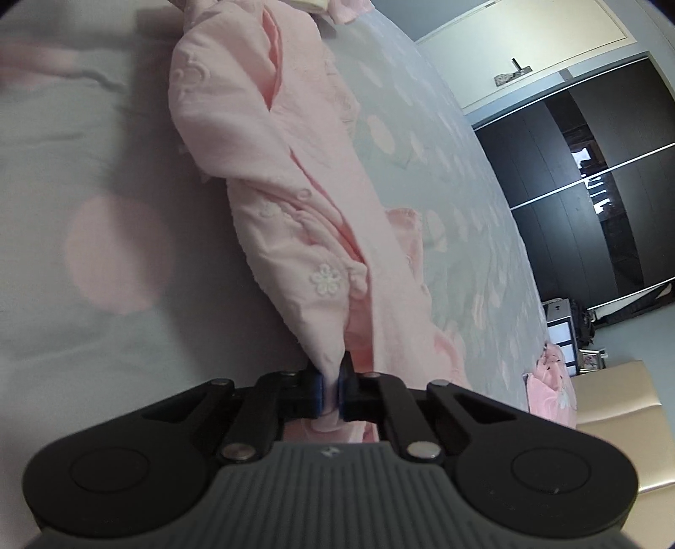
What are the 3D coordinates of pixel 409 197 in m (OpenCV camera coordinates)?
(0.114, -0.129, 0.451)

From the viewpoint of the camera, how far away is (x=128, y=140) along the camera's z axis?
0.167m

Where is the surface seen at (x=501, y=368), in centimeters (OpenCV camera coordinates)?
(35.1, 17.6, 57.6)

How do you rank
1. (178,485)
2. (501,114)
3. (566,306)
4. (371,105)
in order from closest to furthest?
(178,485) < (371,105) < (566,306) < (501,114)

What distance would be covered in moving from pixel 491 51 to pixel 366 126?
241.6cm

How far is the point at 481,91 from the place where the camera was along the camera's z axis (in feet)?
6.330

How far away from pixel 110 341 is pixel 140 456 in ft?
0.400

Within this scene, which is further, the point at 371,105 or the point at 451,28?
the point at 451,28

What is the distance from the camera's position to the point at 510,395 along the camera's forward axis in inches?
23.18

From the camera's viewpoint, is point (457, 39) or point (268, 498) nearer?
point (268, 498)

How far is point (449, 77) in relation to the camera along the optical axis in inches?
81.01

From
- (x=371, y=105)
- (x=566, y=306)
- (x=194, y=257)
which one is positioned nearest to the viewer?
(x=194, y=257)

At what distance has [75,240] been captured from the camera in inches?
5.25

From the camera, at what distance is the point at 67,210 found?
0.428 feet

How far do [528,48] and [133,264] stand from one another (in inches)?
110.43

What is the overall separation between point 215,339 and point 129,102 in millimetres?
187

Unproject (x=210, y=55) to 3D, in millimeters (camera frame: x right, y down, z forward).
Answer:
(-64, -120, 124)

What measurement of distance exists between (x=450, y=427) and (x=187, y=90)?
17.2 centimetres

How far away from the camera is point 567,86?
1508 millimetres

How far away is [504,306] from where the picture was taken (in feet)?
2.314

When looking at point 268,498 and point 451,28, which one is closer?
point 268,498

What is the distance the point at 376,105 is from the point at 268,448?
1.802 feet

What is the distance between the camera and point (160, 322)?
16.2 cm
